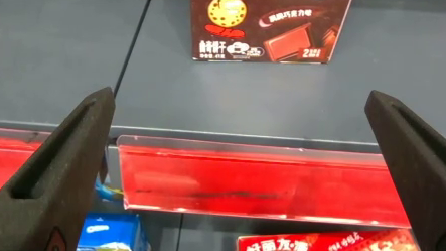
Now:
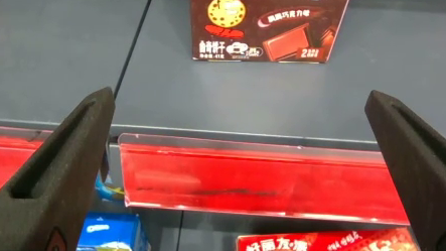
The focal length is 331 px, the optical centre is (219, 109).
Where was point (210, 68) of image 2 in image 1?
[211, 68]
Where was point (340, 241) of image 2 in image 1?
[341, 242]
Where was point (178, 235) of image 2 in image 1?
[178, 235]
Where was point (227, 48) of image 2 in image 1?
[227, 49]
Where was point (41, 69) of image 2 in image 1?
[39, 69]
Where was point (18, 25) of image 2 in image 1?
[16, 25]
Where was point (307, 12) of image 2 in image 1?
[309, 12]
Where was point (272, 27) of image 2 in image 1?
[273, 27]
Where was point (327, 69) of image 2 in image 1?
[329, 69]
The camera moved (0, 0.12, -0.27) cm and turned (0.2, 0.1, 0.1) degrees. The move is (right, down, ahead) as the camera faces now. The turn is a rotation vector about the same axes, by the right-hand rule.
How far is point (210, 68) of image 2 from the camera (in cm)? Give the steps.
Same point in image 1: (211, 68)
Lens distortion: small
With the camera's turn undone = (211, 68) rotated by (-0.2, -0.1, -0.1) degrees = (210, 69)
Shift in y = 69 − 68 = 1 px, too small to triangulate
Depth ≈ 21.7 cm
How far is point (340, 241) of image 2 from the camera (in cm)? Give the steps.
Same point in image 1: (341, 242)
Lens distortion: small
With the camera's turn undone = (341, 242) rotated by (-0.2, -0.1, -0.1) degrees = (341, 243)
Shift in y = 243 − 241 = 2 px, too small to triangulate
Depth ≈ 43.8 cm
